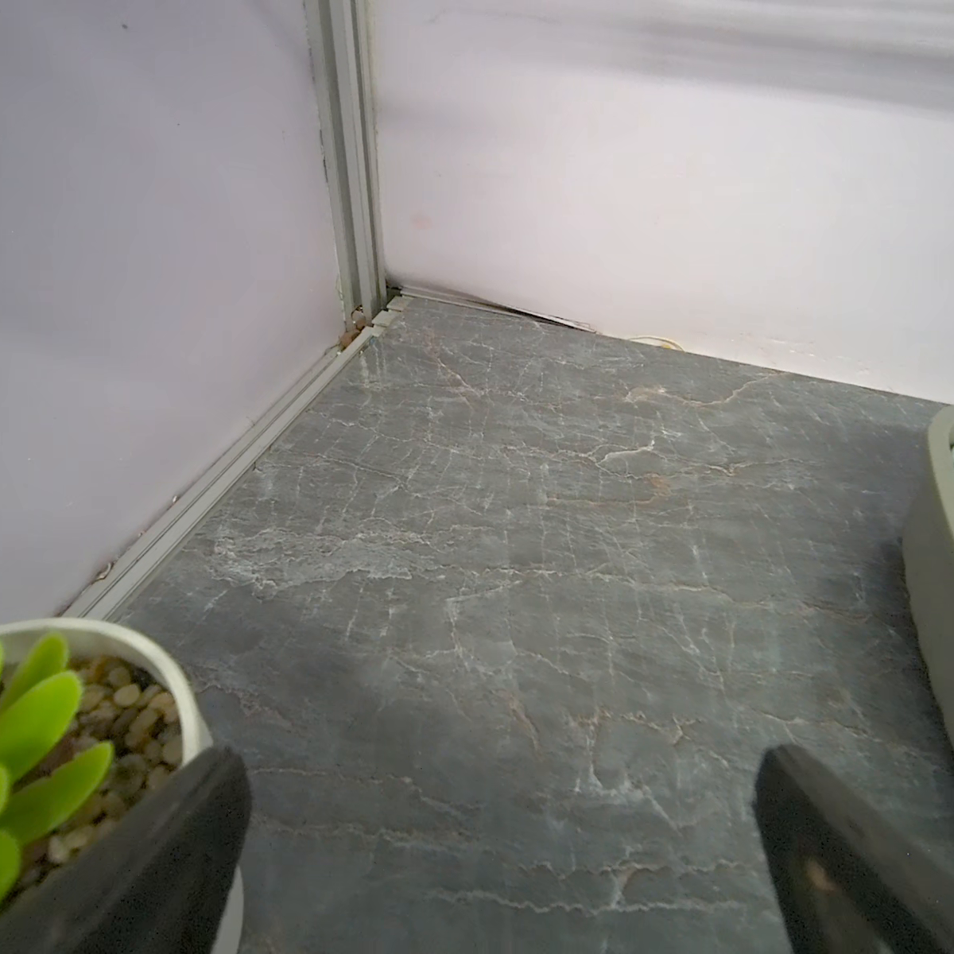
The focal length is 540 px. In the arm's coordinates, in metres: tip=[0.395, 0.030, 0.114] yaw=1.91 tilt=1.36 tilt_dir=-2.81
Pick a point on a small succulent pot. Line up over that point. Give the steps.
Small succulent pot: at (96, 637)
Where the gripper would land: (471, 935)
Gap right in the image ≈ -0.095 m
Gap up in the image ≈ 0.035 m
Image right, in the arm's axes = (cos(yaw), sin(yaw)) = (cos(1.91), sin(1.91)) = (-0.333, 0.943)
Image up, in the arm's axes = (-sin(yaw), cos(yaw)) = (-0.943, -0.333)
Move = gap right · image right + gap up · image up = -0.095 · (-0.333, 0.943) + 0.035 · (-0.943, -0.333) = (-0.001, -0.101) m
New position = tip + move = (0.395, 0.030) + (-0.001, -0.101) = (0.394, -0.071) m
Length of the move = √((-0.001)² + (-0.101)²) = 0.101 m
Lined up already (within 0.02 m)? 0.101 ≥ 0.02, so no
